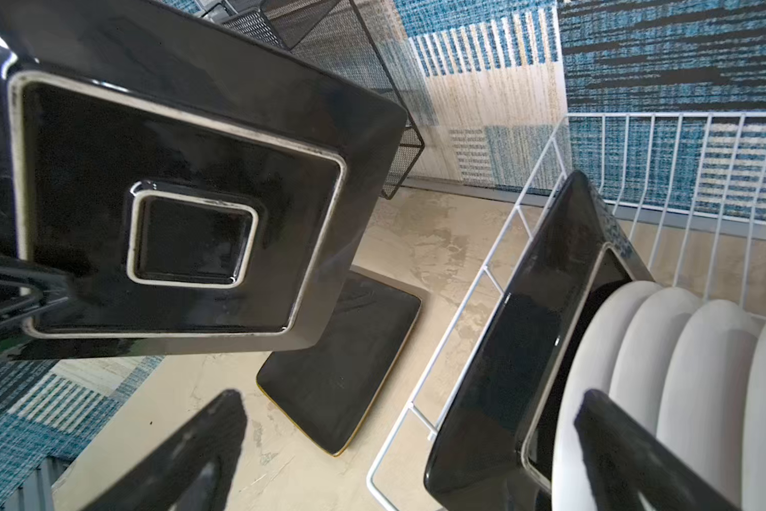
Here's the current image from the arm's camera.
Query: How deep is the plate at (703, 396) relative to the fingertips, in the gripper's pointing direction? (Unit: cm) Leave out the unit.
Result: 5.4
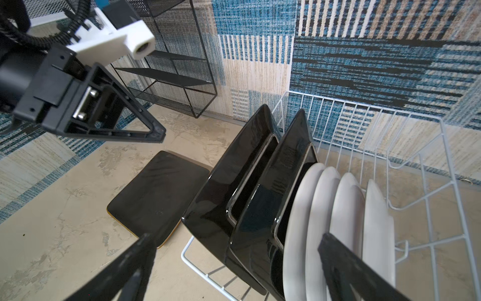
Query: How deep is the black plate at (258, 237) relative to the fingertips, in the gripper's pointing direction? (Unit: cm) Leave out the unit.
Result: 5.6
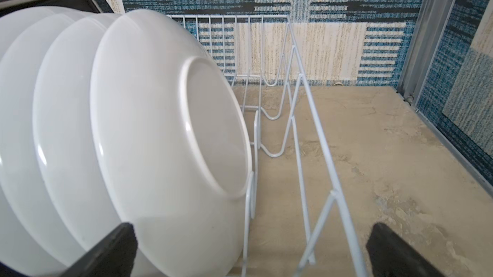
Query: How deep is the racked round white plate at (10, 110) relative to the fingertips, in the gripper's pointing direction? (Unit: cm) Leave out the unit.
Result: 4.0
